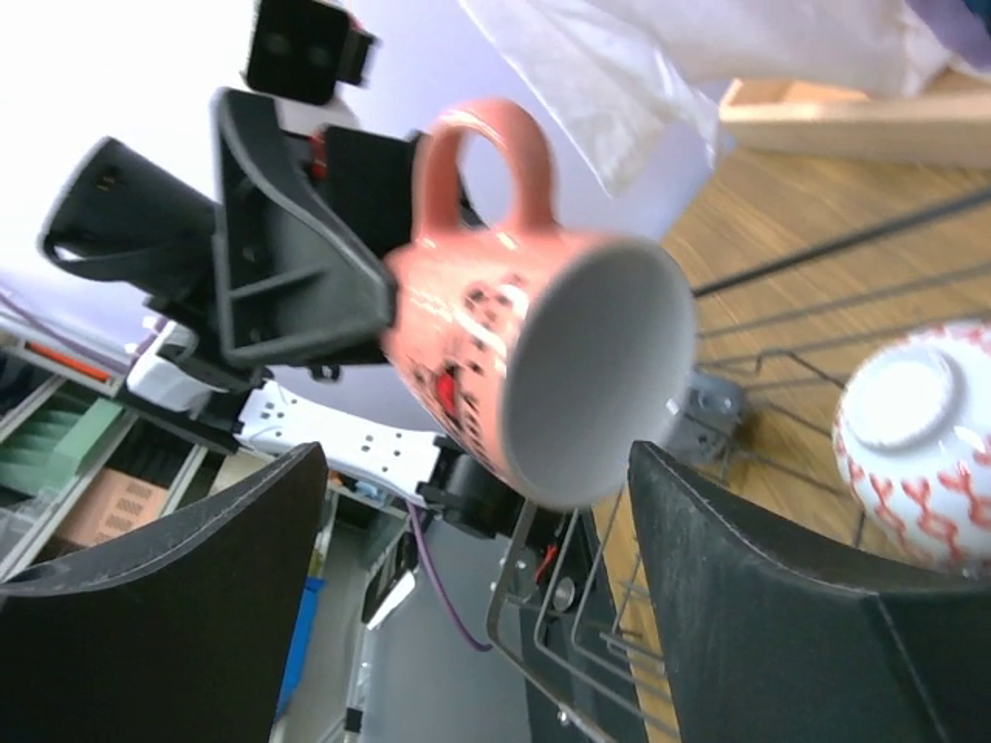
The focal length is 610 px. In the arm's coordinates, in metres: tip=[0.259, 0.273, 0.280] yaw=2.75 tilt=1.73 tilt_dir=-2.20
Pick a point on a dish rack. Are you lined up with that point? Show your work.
Dish rack: at (790, 372)
Spot straight below the gripper: (474, 455)
Offset right in the picture ≈ 0.006 m
Offset up in the picture ≈ 0.255 m
Picture right, in the arm's axes = (cos(yaw), sin(yaw)) = (cos(2.75), sin(2.75)) = (-0.924, 0.382)
Picture up, in the arm's axes = (-sin(yaw), cos(yaw)) = (-0.382, -0.924)
Move = offset right × picture right + offset up × picture up = 0.006 × (-0.924, 0.382) + 0.255 × (-0.382, -0.924) = (-0.103, -0.233) m
Goal = tip + move = (0.259, 0.273) + (-0.103, -0.233) = (0.156, 0.040) m
Distance to move = √((-0.103)² + (-0.233)²) = 0.255 m
Lined up (within 0.02 m)? 0.255 ≥ 0.02, so no
